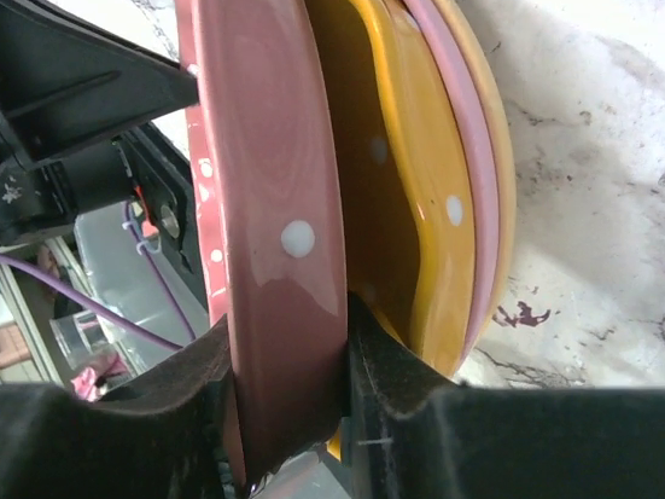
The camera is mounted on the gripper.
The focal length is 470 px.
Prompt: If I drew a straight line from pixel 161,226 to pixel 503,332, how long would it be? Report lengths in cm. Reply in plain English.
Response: The segment joining pixel 161,226 and pixel 503,332 has a length of 34.2 cm.

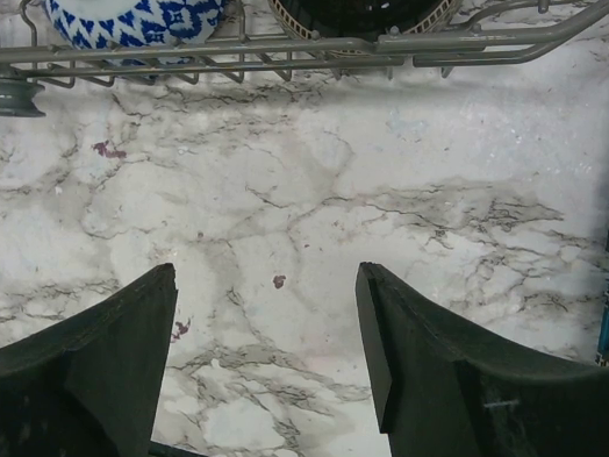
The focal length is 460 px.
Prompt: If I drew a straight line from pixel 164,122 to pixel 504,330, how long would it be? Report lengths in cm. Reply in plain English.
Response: The segment joining pixel 164,122 and pixel 504,330 has a length of 25.0 cm.

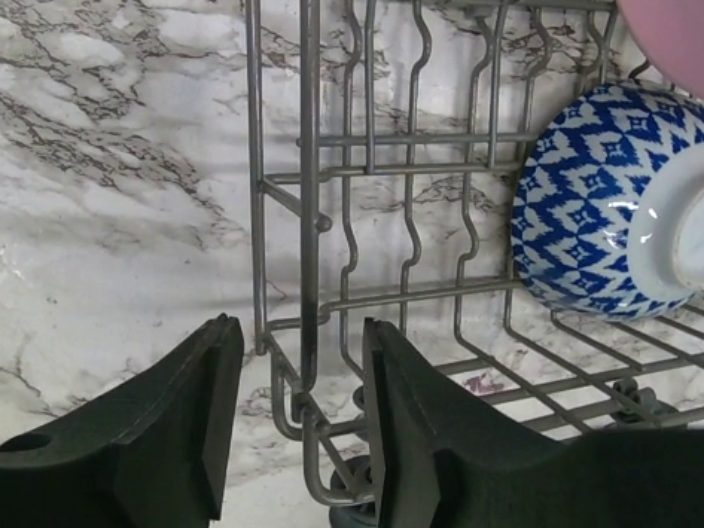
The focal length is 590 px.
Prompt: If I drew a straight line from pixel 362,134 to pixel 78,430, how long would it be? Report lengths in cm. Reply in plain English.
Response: The segment joining pixel 362,134 and pixel 78,430 has a length of 18.9 cm.

